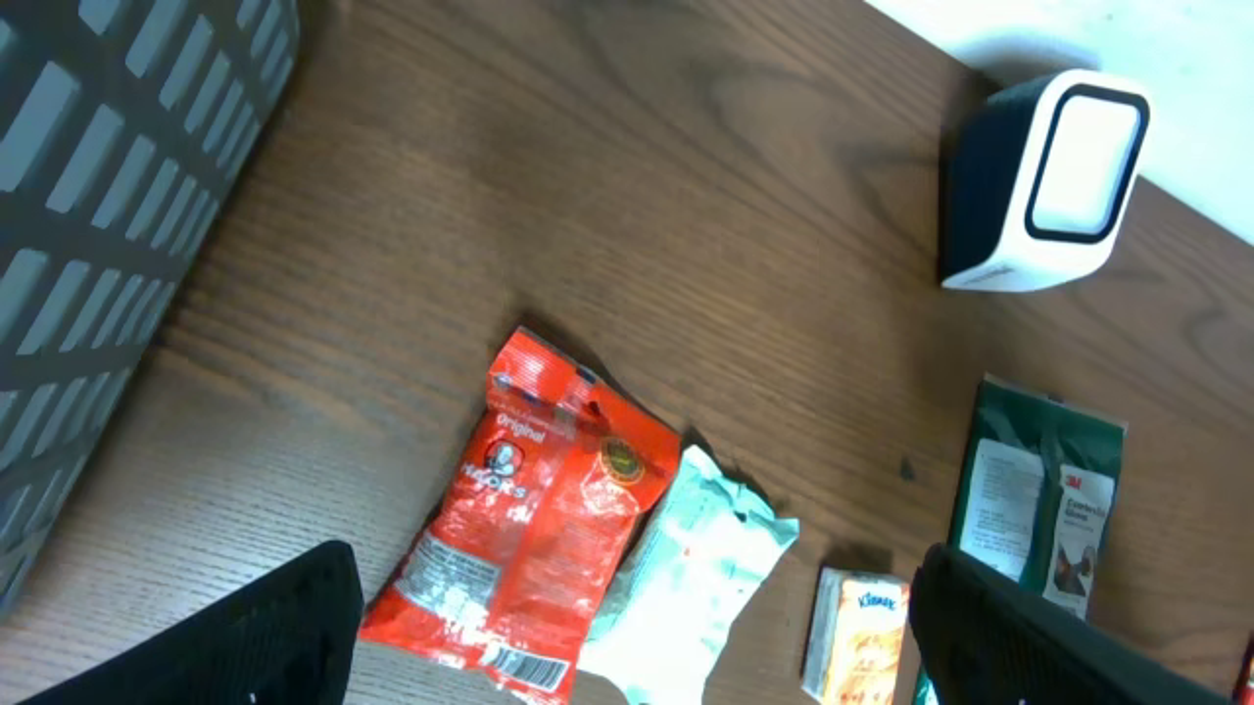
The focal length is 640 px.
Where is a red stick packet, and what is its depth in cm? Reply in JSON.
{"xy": [569, 467], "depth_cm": 30.8}
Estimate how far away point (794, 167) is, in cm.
38.9
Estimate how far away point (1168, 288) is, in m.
0.491
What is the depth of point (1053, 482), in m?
0.433
